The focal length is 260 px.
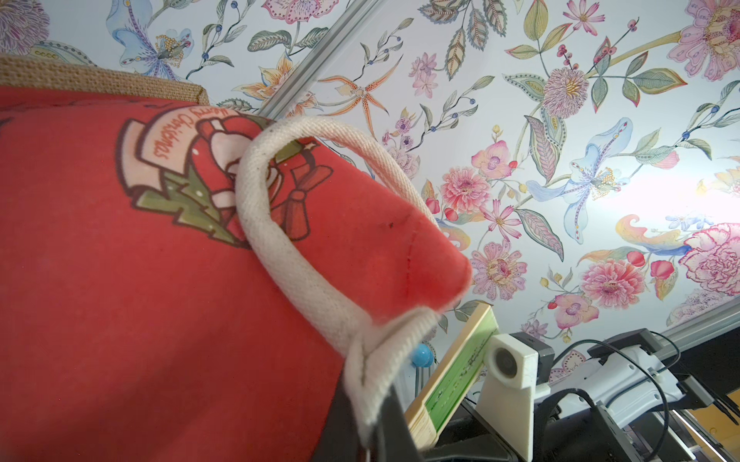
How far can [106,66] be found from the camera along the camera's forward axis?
38.8cm

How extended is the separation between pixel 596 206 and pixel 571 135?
169 millimetres

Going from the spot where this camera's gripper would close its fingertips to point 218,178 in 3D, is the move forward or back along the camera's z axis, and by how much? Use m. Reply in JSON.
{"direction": "forward", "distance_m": 0.024}

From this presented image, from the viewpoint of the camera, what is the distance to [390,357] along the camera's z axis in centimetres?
8.0

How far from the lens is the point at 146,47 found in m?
0.410

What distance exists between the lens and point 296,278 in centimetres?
10.5

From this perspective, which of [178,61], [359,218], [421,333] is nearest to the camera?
[421,333]

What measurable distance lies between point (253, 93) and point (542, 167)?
2.383 ft

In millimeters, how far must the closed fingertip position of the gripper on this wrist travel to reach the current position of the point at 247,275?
60

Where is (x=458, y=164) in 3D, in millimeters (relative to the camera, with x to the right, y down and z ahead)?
(236, -146, 663)

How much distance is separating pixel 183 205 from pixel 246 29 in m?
0.554

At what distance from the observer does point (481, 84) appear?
2.032 feet

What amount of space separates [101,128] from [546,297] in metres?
0.840

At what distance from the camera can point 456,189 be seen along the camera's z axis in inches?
26.60

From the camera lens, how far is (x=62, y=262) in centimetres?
7.8

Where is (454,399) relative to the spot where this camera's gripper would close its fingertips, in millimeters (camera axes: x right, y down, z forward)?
(72, 83, 118)

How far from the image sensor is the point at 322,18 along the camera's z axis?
59.4 centimetres

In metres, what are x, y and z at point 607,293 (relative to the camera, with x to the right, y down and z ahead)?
(0.600, 0.158, 0.644)

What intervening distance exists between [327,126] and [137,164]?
3.37 inches

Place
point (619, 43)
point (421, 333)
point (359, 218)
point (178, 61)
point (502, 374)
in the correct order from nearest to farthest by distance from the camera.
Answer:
1. point (421, 333)
2. point (359, 218)
3. point (502, 374)
4. point (178, 61)
5. point (619, 43)

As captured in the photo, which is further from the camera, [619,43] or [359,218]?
[619,43]

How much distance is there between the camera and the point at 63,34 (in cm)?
32.8

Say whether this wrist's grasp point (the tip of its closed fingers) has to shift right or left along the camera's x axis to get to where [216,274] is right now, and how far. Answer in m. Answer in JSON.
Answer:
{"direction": "left", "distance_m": 0.058}

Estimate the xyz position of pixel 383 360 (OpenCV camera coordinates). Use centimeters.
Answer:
(0.5, 3.9, 8.0)

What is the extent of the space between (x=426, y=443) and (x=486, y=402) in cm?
7.6

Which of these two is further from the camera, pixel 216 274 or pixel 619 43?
pixel 619 43

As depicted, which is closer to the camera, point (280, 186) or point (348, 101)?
point (280, 186)
